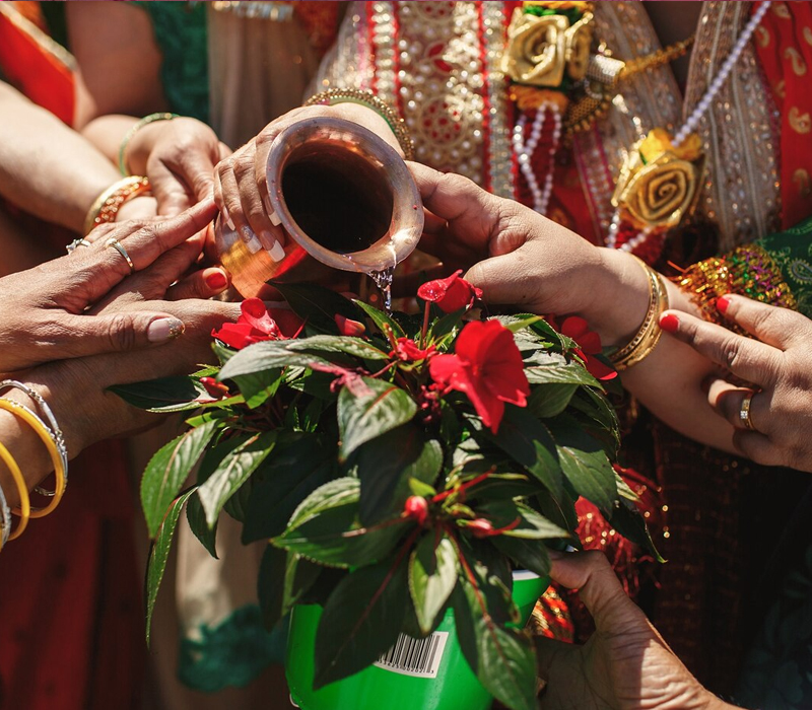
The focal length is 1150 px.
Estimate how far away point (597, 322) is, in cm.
64.7
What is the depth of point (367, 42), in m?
0.728
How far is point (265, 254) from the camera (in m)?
0.566
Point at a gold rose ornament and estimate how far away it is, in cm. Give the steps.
Pixel: (660, 182)
Endpoints: (633, 225), (691, 134)
Span in pixels = sqrt((691 - 633)^2 + (225 - 134)^2) = 108 px
Real span ≈ 6.7 cm
Depth = focal length * real span / span in pixels = 1150 * 6.7 / 108 = 71.3 cm
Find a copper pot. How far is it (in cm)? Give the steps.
Pixel: (329, 206)
Endpoints: (225, 267), (404, 163)
Span in pixels = sqrt((404 - 225)^2 + (267 - 163)^2) = 207 px
Real span ≈ 10.4 cm
Depth = focal length * real span / span in pixels = 1150 * 10.4 / 207 = 57.8 cm
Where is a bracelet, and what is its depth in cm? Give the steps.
Pixel: (647, 326)
Endpoints: (627, 368), (659, 274)
Span in pixels = sqrt((659 - 627)^2 + (368 - 274)^2) = 99 px
Real span ≈ 5.7 cm
Depth = focal length * real span / span in pixels = 1150 * 5.7 / 99 = 66.2 cm
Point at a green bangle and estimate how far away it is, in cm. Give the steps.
Pixel: (133, 132)
Endpoints: (119, 169), (163, 112)
Span in pixels = sqrt((163 - 119)^2 + (169 - 112)^2) = 72 px
Real span ≈ 4.9 cm
Depth = focal length * real span / span in pixels = 1150 * 4.9 / 72 = 78.3 cm
